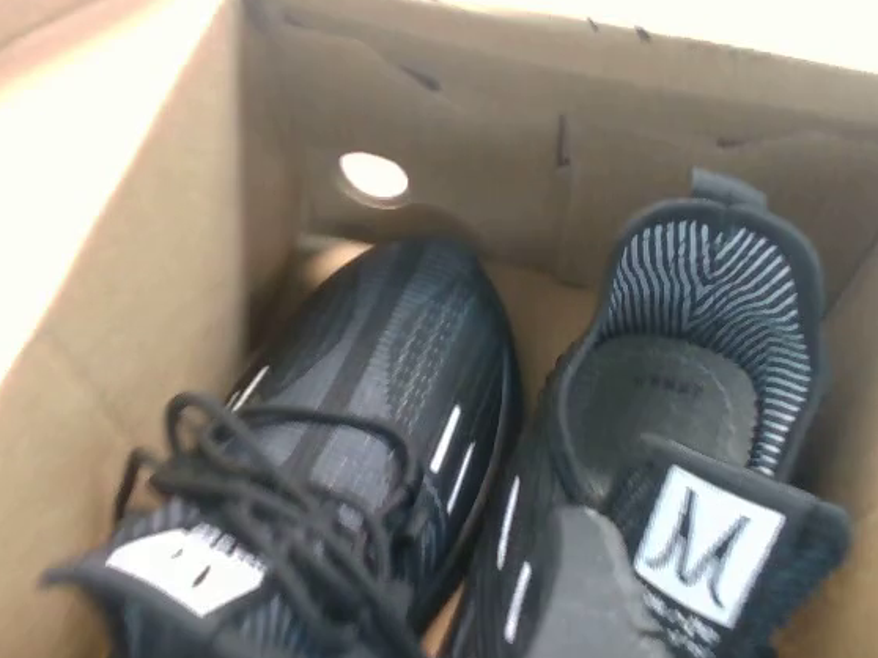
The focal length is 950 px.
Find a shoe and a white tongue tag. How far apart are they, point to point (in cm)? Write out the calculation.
Shoe: at (263, 602), depth ≈ 21.8 cm
White tongue tag: at (200, 567), depth ≈ 21.7 cm
Gap in the image plane ≈ 1.6 cm
Depth gap = 21.8 - 21.7 = 0.1 cm
Total distance = √(gap in the image plane² + depth gap²) = √(1.6² + 0.1²) = 1.6 cm
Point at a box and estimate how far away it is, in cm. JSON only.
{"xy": [137, 194], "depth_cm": 25.6}
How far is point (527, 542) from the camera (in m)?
0.249
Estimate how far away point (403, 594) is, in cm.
24.7
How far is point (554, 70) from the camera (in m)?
0.270
